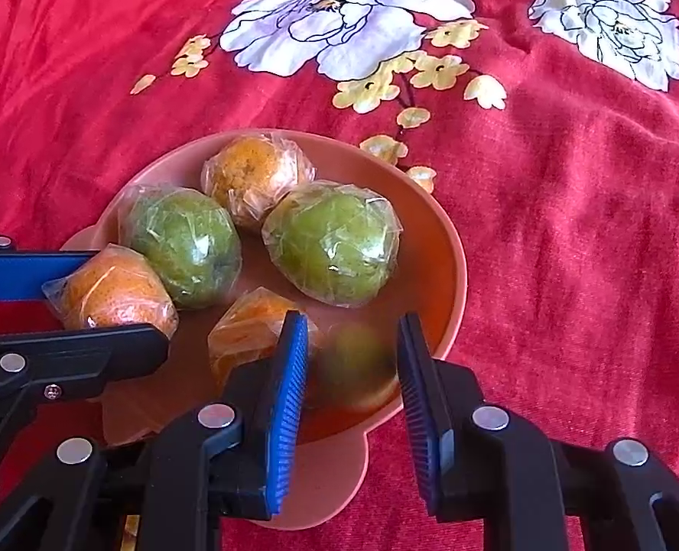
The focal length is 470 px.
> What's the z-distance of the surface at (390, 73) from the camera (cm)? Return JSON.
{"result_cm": 21.9}
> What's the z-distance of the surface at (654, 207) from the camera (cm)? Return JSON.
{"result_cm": 15.5}
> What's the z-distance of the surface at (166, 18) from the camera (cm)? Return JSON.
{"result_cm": 30.4}
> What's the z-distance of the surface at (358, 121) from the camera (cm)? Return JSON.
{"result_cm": 21.1}
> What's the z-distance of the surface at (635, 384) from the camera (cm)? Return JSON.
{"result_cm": 13.2}
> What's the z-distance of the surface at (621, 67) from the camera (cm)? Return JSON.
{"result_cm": 19.9}
